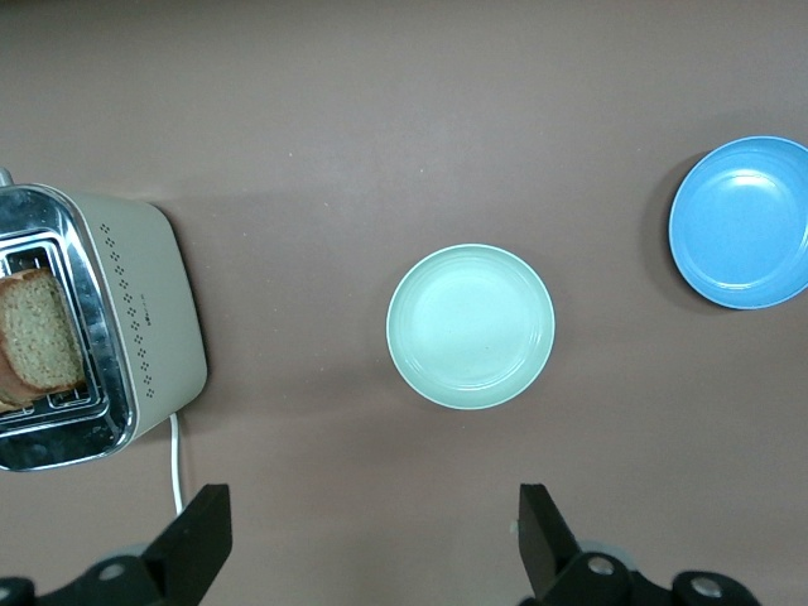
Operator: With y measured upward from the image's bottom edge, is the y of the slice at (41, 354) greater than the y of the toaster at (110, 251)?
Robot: no
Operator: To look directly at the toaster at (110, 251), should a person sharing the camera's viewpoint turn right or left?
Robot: left
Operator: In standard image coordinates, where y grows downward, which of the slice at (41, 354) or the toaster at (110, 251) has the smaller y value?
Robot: the toaster
